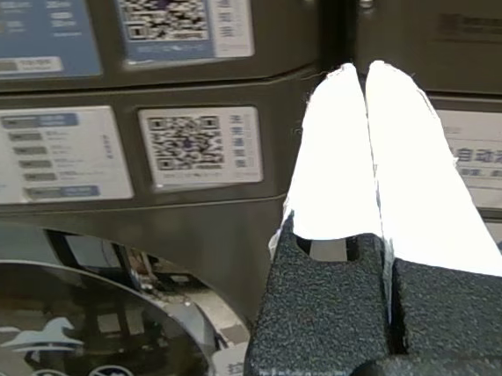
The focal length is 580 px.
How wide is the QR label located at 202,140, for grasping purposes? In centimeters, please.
It measures about 9.9 centimeters.
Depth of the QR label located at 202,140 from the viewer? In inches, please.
Around 20.2 inches.
